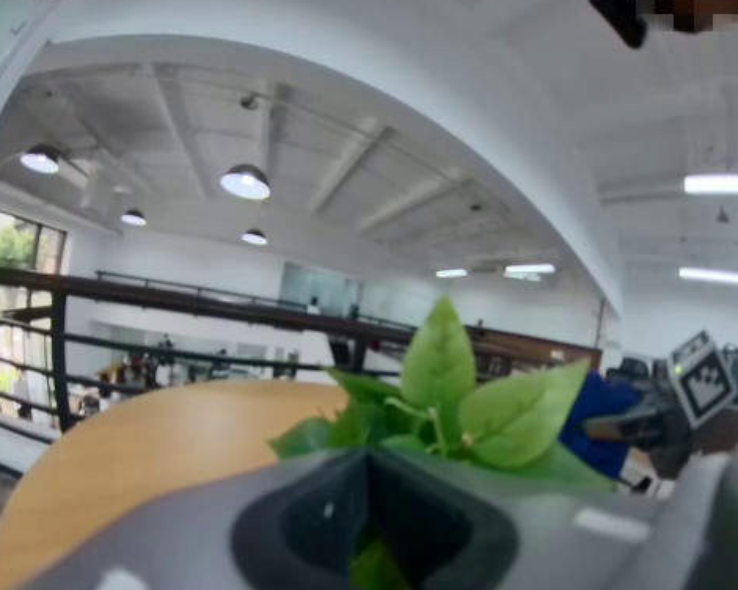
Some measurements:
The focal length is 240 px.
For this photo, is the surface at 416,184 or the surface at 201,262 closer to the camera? Closer: the surface at 416,184
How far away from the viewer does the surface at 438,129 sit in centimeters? Roughly 122 cm.
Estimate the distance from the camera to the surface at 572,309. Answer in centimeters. 475 cm, roughly.
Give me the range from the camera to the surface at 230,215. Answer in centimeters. 552 cm, roughly.
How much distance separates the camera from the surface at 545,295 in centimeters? About 538 cm.
